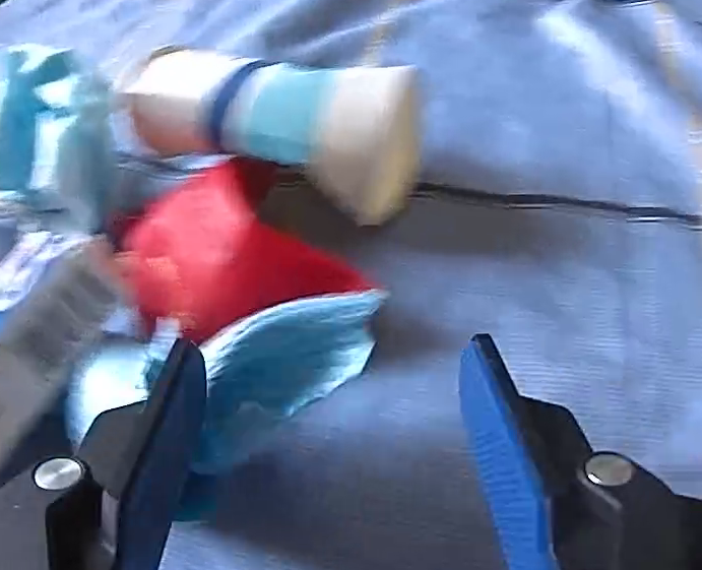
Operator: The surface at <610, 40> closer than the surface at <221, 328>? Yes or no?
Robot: No
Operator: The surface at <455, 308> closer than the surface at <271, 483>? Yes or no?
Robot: No
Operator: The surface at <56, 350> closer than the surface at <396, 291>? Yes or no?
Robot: Yes
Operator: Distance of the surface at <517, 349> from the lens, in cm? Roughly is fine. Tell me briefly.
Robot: Approximately 18 cm.
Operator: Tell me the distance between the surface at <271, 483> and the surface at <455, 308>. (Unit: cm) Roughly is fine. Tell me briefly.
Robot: Approximately 8 cm.
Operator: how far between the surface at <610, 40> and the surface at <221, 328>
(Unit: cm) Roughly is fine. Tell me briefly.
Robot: roughly 24 cm
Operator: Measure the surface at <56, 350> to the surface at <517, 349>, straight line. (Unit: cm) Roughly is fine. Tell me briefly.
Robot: Straight line: 13 cm.
